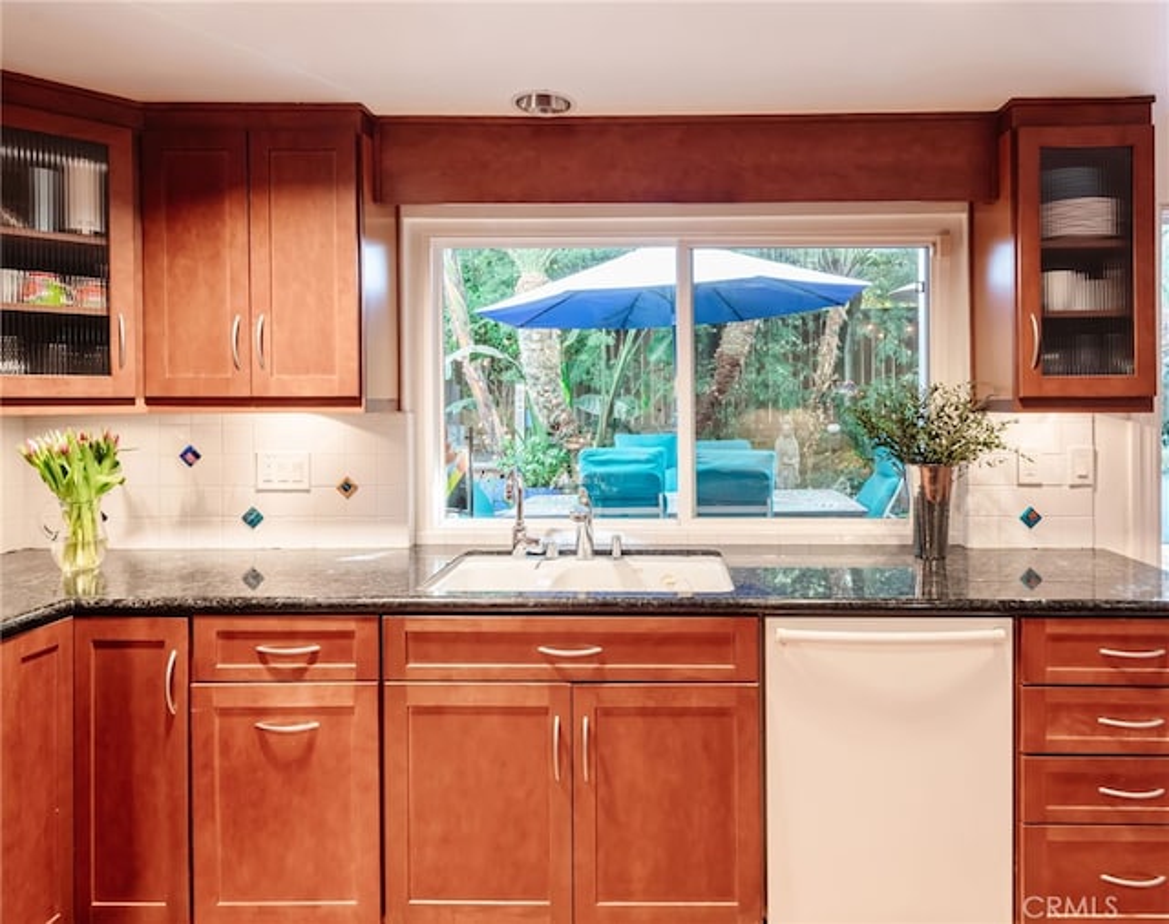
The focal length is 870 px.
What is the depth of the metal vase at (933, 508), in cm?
252.3
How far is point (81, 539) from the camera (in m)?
2.383
